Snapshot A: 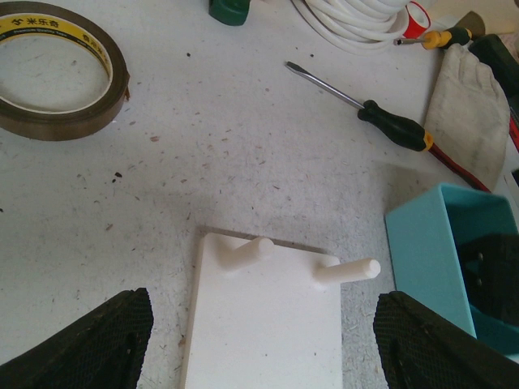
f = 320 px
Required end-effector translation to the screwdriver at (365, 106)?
Move 4.3 inches to the right, 0.4 inches up and 11.7 inches forward.
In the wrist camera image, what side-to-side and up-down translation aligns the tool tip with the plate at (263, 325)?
It needs 0.1 inches to the left and 4.1 inches down.
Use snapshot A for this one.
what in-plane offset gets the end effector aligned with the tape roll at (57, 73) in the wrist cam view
6.1 inches to the left and 2.2 inches up in the gripper frame.
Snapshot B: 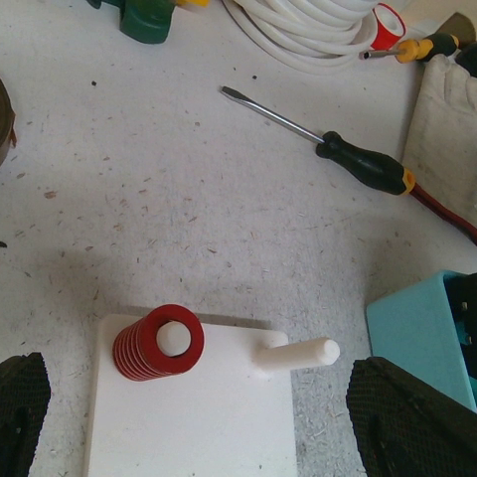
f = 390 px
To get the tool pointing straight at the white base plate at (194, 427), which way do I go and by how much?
Needs 0.2 inches to the left and 4.2 inches down to point at the white base plate at (194, 427).
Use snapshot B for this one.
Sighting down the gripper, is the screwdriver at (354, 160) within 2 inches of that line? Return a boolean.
false
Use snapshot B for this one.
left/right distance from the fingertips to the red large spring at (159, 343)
Something like 0.7 inches to the left.
